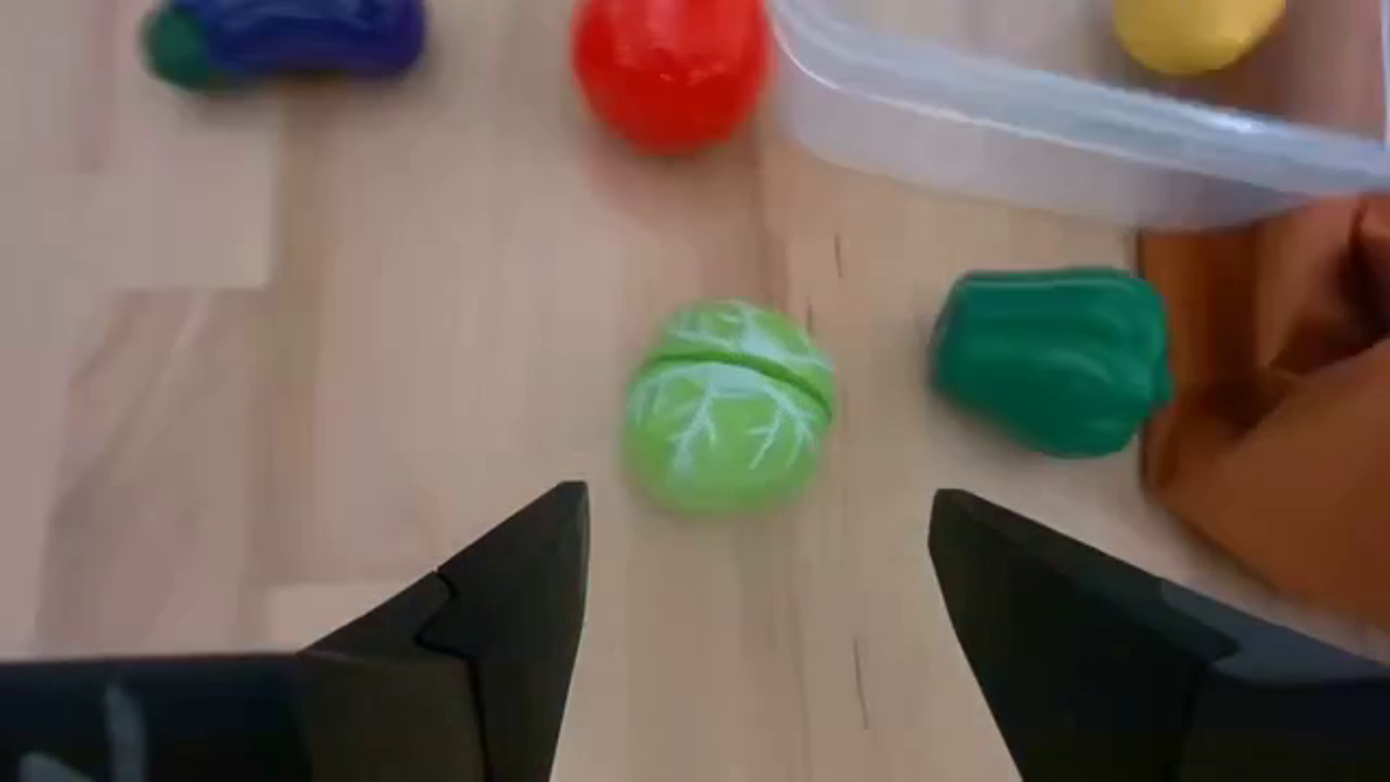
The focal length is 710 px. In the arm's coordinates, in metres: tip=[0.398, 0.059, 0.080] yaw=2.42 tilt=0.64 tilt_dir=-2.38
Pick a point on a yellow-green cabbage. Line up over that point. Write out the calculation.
Yellow-green cabbage: pixel (728, 407)
Where the gripper would land: (712, 554)
Error right in the image: about 0.000 m
Error up in the image: about 0.028 m
Image right, in the arm's axes = (cos(yaw), sin(yaw)) = (cos(2.42), sin(2.42)) = (-0.751, 0.661)
Image up, in the arm's axes = (-sin(yaw), cos(yaw)) = (-0.661, -0.751)
Move = error right * image right + error up * image up = 0.000 * (-0.751, 0.661) + 0.028 * (-0.661, -0.751) = (-0.019, -0.021) m
Goal = tip + move = (0.398, 0.059) + (-0.019, -0.021) = (0.379, 0.038) m
Distance to move = sqrt((-0.019)^2 + (-0.021)^2) = 0.028 m
Lined up before the move (within 0.02 m)? 0.028 >= 0.02, so no
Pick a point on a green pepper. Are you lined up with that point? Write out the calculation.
Green pepper: pixel (1052, 357)
Where the gripper would land: (712, 554)
Error right in the image: about 0.079 m
Error up in the image: about 0.044 m
Image right, in the arm's axes = (cos(yaw), sin(yaw)) = (cos(2.42), sin(2.42)) = (-0.751, 0.661)
Image up, in the arm's axes = (-sin(yaw), cos(yaw)) = (-0.661, -0.751)
Move = error right * image right + error up * image up = 0.079 * (-0.751, 0.661) + 0.044 * (-0.661, -0.751) = (-0.088, 0.019) m
Goal = tip + move = (0.398, 0.059) + (-0.088, 0.019) = (0.310, 0.078) m
Distance to move = sqrt((-0.088)^2 + 0.019^2) = 0.090 m
Lined up (within 0.02 m)? 0.090 >= 0.02, so no
